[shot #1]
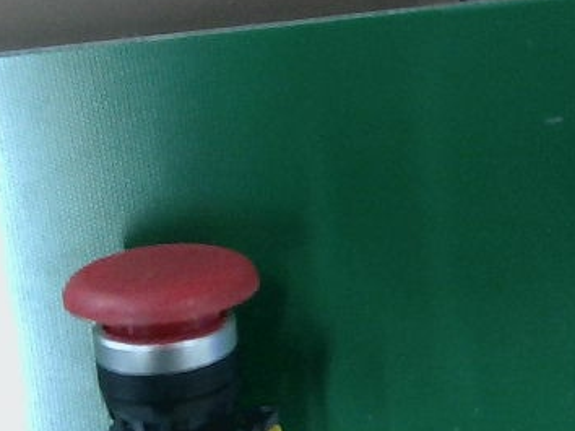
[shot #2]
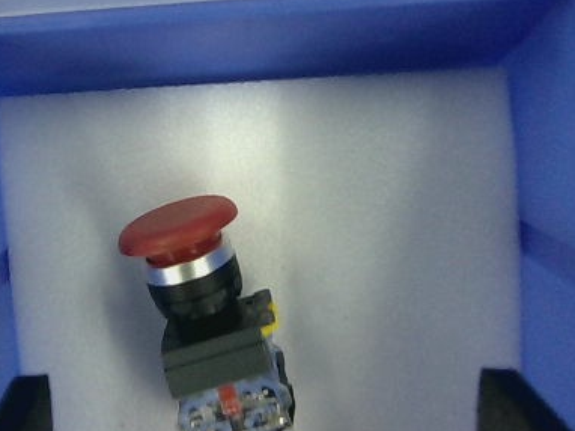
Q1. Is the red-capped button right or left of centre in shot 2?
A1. left

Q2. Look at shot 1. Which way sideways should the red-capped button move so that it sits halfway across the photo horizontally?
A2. right

